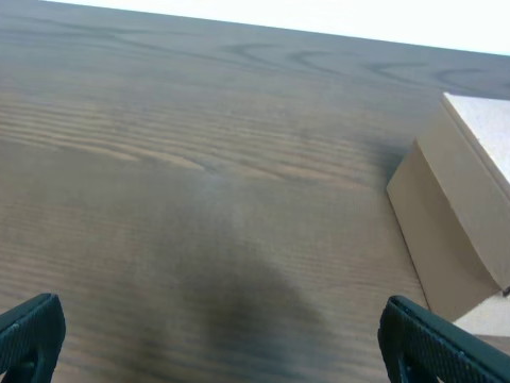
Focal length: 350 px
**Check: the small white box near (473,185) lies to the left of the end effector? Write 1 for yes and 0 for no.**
0

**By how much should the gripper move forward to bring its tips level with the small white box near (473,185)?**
Around 4.5in forward.

